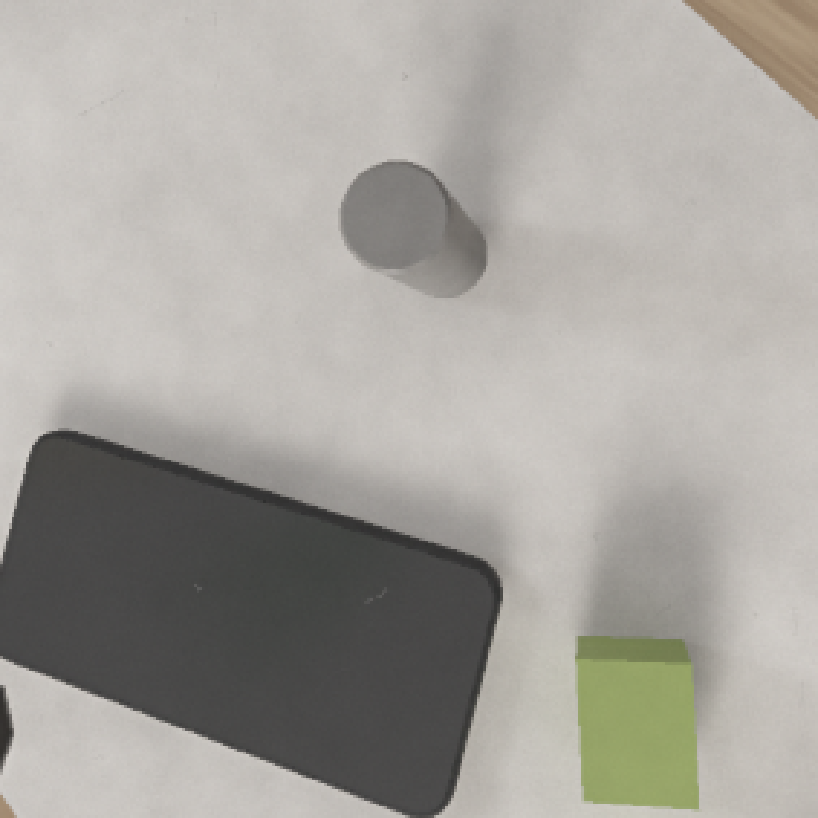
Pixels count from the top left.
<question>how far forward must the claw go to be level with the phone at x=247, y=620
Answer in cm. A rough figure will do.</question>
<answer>13cm</answer>
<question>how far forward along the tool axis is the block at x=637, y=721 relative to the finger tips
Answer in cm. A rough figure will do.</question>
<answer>9cm</answer>
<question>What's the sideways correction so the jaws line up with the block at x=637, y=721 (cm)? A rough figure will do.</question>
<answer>6cm right</answer>
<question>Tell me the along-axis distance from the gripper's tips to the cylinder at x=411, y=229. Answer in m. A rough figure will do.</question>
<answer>0.12m</answer>
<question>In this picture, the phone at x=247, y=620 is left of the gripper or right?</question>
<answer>left</answer>
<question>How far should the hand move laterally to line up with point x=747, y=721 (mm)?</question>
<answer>92mm right</answer>
